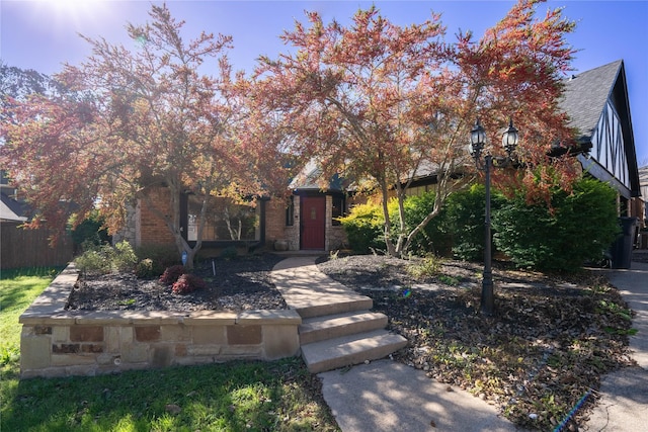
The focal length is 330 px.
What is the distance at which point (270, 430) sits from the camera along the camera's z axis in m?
2.34

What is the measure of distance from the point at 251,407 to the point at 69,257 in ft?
41.4

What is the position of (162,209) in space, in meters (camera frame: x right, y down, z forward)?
(-5.03, -0.19, 10.12)

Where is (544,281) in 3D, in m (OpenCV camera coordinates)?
(3.91, 1.17, 5.78)

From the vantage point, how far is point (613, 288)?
17.6 feet

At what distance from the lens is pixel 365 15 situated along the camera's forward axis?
5.47 metres

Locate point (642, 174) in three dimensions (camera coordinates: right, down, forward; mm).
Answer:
(24803, -3233, 25344)

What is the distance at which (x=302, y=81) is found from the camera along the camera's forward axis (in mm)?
5734

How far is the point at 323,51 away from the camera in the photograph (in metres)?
5.76

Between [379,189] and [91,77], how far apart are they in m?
6.39

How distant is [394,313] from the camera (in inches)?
166

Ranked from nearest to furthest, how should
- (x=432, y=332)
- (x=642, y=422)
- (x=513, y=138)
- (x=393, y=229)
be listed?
(x=642, y=422), (x=432, y=332), (x=513, y=138), (x=393, y=229)

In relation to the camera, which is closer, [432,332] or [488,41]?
[432,332]

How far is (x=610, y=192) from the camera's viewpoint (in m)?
5.88

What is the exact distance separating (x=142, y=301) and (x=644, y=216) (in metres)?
27.6

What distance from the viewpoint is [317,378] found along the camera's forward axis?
2979 mm

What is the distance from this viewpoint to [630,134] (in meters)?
13.4

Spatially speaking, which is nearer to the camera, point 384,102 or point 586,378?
point 586,378

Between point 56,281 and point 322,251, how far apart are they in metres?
8.15

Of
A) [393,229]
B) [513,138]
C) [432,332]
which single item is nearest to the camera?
[432,332]

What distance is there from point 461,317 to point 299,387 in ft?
7.54

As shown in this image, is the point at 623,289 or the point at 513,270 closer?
the point at 623,289

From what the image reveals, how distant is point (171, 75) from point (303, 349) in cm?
490
